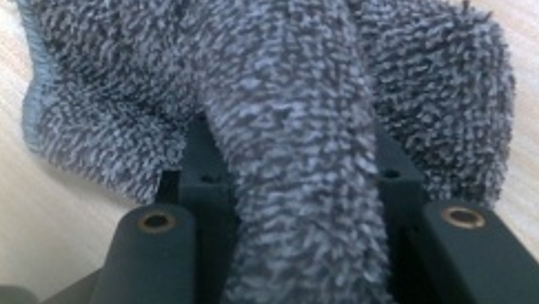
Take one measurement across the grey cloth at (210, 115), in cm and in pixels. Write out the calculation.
Actual size: about 10.0 cm
Opposite edges: (23, 115), (511, 115)
Apparent size = 511 - 23 = 488 px
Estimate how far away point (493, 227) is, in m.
0.069
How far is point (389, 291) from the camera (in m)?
0.071
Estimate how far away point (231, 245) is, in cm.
7.4
